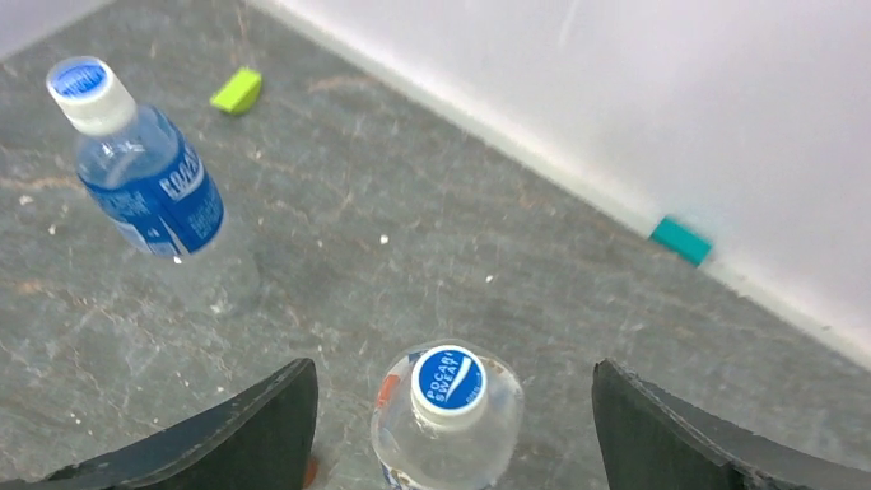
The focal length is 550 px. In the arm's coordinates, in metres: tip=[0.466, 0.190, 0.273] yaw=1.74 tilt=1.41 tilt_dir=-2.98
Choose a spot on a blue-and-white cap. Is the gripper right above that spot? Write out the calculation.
Blue-and-white cap: pixel (97, 105)
Spot straight below the gripper: (444, 459)
Gap right in the image: about -0.172 m
Gap up in the image: about 0.155 m
Image right, in the arm's axes = (cos(yaw), sin(yaw)) = (cos(1.74), sin(1.74)) = (-0.168, 0.986)
Image up, in the arm's axes = (-sin(yaw), cos(yaw)) = (-0.986, -0.168)
Move = gap right * image right + gap up * image up = -0.172 * (-0.168, 0.986) + 0.155 * (-0.986, -0.168) = (-0.124, -0.196) m
Goal = tip + move = (0.466, 0.190) + (-0.124, -0.196) = (0.342, -0.006) m
Distance to move = sqrt((-0.124)^2 + (-0.196)^2) = 0.232 m
Lined up (within 0.02 m)? 0.232 >= 0.02, so no
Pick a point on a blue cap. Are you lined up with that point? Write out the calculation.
Blue cap: pixel (450, 372)
Spot straight below the gripper: (444, 459)
Gap right in the image: about 0.001 m
Gap up in the image: about 0.023 m
Image right, in the arm's axes = (cos(yaw), sin(yaw)) = (cos(1.74), sin(1.74)) = (-0.168, 0.986)
Image up, in the arm's axes = (-sin(yaw), cos(yaw)) = (-0.986, -0.168)
Move = gap right * image right + gap up * image up = 0.001 * (-0.168, 0.986) + 0.023 * (-0.986, -0.168) = (-0.023, -0.003) m
Goal = tip + move = (0.466, 0.190) + (-0.023, -0.003) = (0.443, 0.187) m
Distance to move = sqrt((-0.023)^2 + (-0.003)^2) = 0.023 m
Lined up (within 0.02 m)? 0.023 >= 0.02, so no
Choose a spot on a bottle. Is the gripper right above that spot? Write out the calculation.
Bottle: pixel (150, 185)
Spot straight below the gripper: (444, 459)
Gap right in the image: about -0.164 m
Gap up in the image: about 0.147 m
Image right, in the arm's axes = (cos(yaw), sin(yaw)) = (cos(1.74), sin(1.74)) = (-0.168, 0.986)
Image up, in the arm's axes = (-sin(yaw), cos(yaw)) = (-0.986, -0.168)
Move = gap right * image right + gap up * image up = -0.164 * (-0.168, 0.986) + 0.147 * (-0.986, -0.168) = (-0.117, -0.186) m
Goal = tip + move = (0.466, 0.190) + (-0.117, -0.186) = (0.349, 0.004) m
Distance to move = sqrt((-0.117)^2 + (-0.186)^2) = 0.220 m
Lined up (within 0.02 m)? 0.220 >= 0.02, so no
